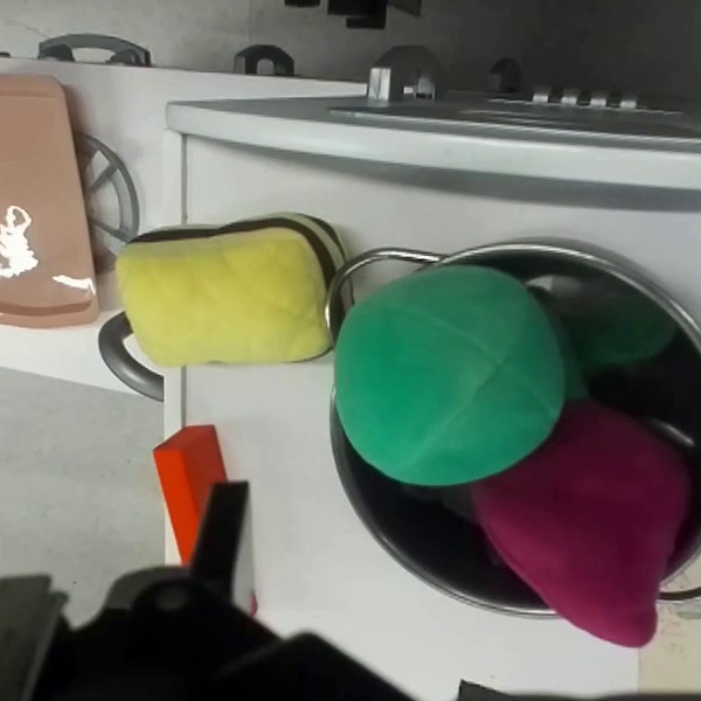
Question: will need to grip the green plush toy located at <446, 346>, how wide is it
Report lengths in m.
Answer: Approximately 0.060 metres.

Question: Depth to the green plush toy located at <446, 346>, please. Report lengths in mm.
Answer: Approximately 215 millimetres.

